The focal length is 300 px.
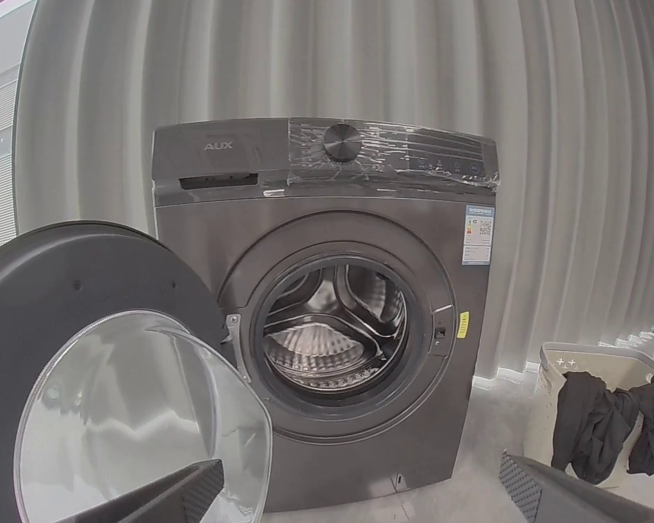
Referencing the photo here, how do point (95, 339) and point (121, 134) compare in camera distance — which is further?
point (121, 134)

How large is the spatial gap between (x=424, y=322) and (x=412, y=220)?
0.194 meters

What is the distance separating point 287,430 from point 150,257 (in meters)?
0.425

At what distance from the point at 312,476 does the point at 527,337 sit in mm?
1082

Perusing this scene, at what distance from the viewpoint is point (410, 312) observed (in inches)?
20.61

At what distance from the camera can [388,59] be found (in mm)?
876

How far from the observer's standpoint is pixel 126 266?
256mm

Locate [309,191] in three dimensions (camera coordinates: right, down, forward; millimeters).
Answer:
(-28, -108, 458)

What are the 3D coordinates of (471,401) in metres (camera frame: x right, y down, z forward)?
(0.560, 0.535, 0.975)

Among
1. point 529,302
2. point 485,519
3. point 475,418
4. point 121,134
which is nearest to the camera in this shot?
point 485,519

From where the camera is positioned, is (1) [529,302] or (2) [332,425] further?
(1) [529,302]

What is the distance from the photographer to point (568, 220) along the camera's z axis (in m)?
1.055

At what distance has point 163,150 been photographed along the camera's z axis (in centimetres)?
42.1

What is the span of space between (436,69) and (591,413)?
1.090 metres

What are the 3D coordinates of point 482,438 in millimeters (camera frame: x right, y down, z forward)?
(509, 568, 770)

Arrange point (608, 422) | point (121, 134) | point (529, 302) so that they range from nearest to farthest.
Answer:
point (608, 422)
point (121, 134)
point (529, 302)

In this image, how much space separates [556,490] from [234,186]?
47.6cm

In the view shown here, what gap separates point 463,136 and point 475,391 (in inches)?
40.00

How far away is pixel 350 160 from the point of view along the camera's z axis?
0.452m

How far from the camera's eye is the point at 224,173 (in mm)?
431

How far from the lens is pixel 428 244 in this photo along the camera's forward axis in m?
0.499

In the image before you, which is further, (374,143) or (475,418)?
(475,418)

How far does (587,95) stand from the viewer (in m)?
0.956
